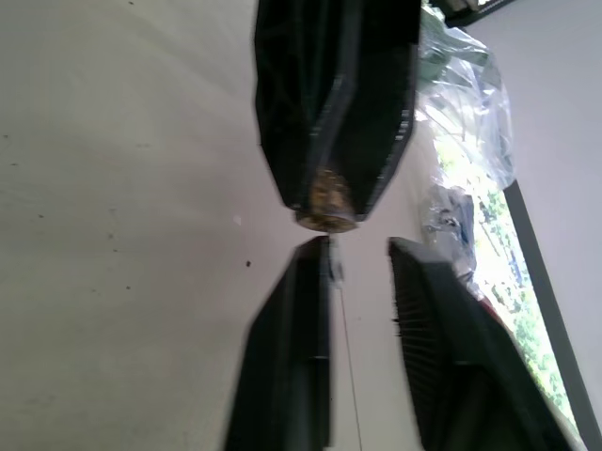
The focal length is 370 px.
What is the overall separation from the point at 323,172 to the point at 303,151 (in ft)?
0.03

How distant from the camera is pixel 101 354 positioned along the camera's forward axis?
12.2 cm

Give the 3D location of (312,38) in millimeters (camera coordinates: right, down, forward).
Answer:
(3, -37, 73)

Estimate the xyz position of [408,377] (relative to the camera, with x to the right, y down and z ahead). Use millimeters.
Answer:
(23, 31, 76)

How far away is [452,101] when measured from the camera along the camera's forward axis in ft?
1.69

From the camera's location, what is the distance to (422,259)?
7.9 cm

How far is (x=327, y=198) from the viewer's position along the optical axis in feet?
0.29

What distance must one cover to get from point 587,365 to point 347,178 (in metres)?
0.79

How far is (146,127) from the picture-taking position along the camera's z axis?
0.568 ft

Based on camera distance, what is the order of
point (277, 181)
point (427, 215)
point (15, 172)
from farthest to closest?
1. point (427, 215)
2. point (15, 172)
3. point (277, 181)

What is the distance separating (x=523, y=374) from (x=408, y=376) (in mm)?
23

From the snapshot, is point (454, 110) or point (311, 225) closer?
point (311, 225)

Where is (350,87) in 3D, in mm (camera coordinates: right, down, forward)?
(11, -28, 76)

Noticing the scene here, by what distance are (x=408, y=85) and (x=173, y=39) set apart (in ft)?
0.56

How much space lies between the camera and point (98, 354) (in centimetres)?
12.2

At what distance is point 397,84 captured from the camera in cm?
8.7

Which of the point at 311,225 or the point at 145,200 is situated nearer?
the point at 311,225

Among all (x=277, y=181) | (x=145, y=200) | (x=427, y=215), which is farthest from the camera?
(x=427, y=215)

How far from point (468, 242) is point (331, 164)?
1.304 feet

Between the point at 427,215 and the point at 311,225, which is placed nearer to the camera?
the point at 311,225

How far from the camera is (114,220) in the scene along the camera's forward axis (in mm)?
144

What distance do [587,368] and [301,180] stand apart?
807 millimetres

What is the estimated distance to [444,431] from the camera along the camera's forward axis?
6.4 cm
